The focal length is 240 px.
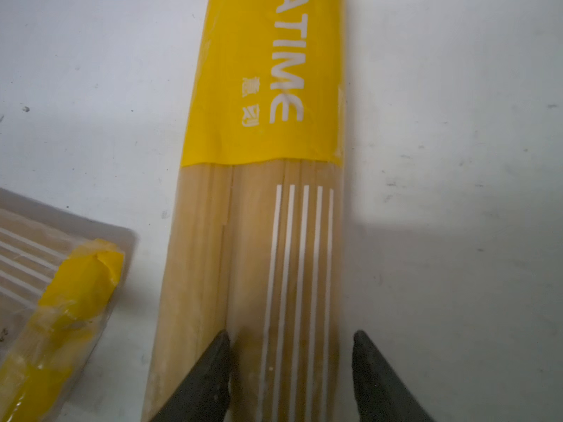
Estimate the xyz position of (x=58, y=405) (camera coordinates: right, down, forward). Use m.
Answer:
(-0.108, 0.088, 0.122)

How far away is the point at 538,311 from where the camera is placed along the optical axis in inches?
3.43

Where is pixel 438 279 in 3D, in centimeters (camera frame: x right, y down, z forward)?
(6.7, 2.7, 9.7)

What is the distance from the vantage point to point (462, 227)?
9.9 centimetres

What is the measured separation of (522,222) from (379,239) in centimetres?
5.8

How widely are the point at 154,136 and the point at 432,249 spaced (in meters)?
0.162

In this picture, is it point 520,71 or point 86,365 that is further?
point 86,365

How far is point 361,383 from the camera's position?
0.271 feet

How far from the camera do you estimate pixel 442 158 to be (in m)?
0.107

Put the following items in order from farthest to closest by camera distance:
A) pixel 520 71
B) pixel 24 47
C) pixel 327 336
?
1. pixel 24 47
2. pixel 520 71
3. pixel 327 336

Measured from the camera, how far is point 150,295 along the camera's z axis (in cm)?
13.0

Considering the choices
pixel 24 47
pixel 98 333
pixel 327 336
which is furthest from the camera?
pixel 24 47

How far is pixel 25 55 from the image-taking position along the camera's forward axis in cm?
20.0

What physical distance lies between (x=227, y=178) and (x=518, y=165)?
127mm

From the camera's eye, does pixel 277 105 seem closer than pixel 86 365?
Yes

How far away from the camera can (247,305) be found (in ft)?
0.287

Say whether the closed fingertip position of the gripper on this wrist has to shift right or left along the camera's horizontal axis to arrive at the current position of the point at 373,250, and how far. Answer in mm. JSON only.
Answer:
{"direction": "right", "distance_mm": 38}

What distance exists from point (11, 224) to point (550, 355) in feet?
0.850

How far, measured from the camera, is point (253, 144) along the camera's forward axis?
100 millimetres

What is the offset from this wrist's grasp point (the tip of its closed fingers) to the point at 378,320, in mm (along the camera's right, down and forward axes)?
(38, -5, 5)

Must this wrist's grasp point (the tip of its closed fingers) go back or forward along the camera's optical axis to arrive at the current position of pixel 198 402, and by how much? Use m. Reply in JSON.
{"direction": "back", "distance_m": 0.030}

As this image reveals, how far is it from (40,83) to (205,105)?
0.169 meters

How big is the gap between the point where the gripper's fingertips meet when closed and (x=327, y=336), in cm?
1.7

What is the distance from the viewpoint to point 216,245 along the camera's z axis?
0.098 meters

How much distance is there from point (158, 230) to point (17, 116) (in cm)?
15.6

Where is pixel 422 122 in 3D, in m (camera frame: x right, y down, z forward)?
(0.069, -0.041, 0.112)

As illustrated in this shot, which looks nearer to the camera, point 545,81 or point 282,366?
point 282,366
